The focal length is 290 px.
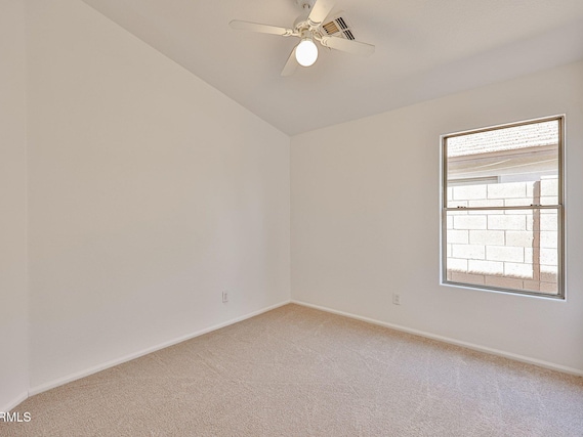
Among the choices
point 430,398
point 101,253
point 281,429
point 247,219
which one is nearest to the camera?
point 281,429

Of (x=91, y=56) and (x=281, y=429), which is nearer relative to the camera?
(x=281, y=429)

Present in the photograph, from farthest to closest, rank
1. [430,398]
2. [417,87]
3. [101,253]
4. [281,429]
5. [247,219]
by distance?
[247,219]
[417,87]
[101,253]
[430,398]
[281,429]

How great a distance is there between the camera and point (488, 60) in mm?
2393

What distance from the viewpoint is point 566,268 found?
2.32 meters

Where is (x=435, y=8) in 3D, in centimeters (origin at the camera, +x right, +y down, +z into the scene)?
(99, -144, 201)

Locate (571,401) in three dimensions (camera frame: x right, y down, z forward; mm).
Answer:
(1857, 1221, 1963)

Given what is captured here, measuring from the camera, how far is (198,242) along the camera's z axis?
305 centimetres

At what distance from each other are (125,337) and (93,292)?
0.50 m

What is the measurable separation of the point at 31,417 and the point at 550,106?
4335mm

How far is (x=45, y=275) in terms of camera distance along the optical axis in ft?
6.73

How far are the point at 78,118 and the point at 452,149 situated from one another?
11.1 ft

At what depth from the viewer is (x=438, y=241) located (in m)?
2.96

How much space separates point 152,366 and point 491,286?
3.12 m

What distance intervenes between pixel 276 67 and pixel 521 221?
105 inches

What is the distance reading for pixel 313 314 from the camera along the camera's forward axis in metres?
3.69

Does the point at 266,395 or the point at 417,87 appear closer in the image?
the point at 266,395

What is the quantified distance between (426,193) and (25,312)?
11.6ft

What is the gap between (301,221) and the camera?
409cm

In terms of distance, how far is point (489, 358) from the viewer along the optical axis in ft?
8.33

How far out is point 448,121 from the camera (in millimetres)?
2887

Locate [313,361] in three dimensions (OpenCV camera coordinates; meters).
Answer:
(0.18, 1.24, 2.48)

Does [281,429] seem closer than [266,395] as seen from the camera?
Yes
